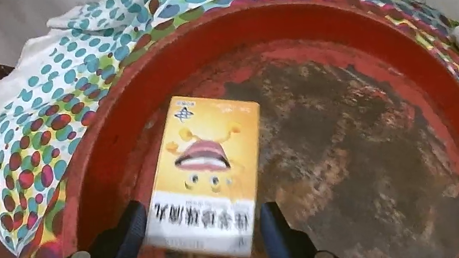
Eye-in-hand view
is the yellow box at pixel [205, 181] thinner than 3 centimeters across no
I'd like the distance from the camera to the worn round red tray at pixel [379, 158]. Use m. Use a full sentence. In this image, the depth of the worn round red tray at pixel [379, 158] is roughly 0.156 meters.
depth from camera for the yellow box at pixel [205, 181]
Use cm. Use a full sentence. In camera coordinates, the yellow box at pixel [205, 181] has a depth of 12.6 centimeters.
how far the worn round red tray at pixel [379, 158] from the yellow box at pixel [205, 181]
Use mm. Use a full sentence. Going straight from the worn round red tray at pixel [379, 158] to the yellow box at pixel [205, 181] covers 128 millimeters.
